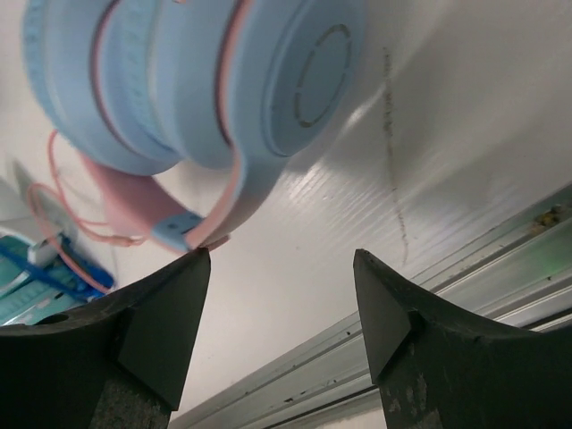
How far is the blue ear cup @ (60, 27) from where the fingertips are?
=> 107 mm
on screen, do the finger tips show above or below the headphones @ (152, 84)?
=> below
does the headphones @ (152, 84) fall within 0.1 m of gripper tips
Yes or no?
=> yes
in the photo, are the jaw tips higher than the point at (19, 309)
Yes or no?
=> yes
